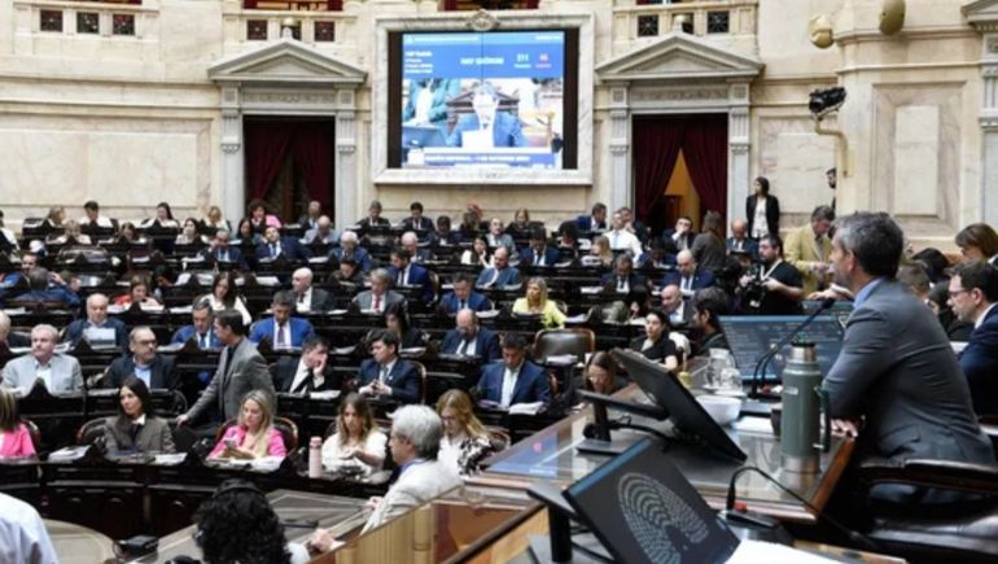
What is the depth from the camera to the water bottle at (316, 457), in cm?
655.1
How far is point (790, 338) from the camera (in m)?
4.14
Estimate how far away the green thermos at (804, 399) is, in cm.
319.3
